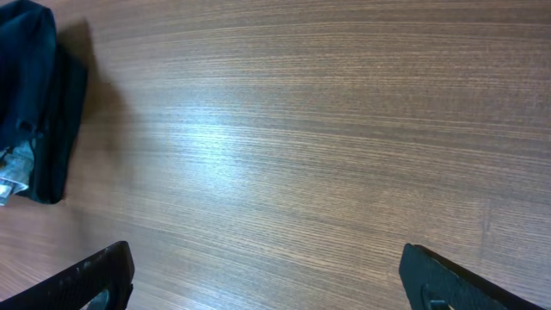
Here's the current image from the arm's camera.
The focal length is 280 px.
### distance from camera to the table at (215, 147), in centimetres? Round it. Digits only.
37

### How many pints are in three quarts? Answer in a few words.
Six pints

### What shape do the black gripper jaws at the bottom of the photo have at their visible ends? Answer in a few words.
Wedge-like, with blunt tips

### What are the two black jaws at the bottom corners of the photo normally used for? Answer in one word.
Gripping

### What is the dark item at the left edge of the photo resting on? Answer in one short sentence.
It is resting on a brown wood-grain surface.

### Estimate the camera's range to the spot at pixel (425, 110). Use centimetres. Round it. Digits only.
28

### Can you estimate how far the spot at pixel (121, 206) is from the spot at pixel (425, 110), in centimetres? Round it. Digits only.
43

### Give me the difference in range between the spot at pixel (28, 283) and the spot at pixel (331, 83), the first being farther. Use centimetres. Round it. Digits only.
16

